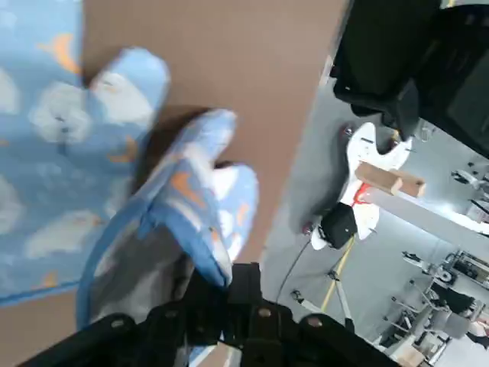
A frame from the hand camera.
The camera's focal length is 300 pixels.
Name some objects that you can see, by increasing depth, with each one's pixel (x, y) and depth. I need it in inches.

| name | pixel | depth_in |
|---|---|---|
| blue oven mitt | [69, 151] | 8.6 |
| black office chair | [406, 61] | 41.8 |
| wooden block | [388, 182] | 66.8 |
| black box | [337, 227] | 70.8 |
| wooden block | [412, 186] | 75.6 |

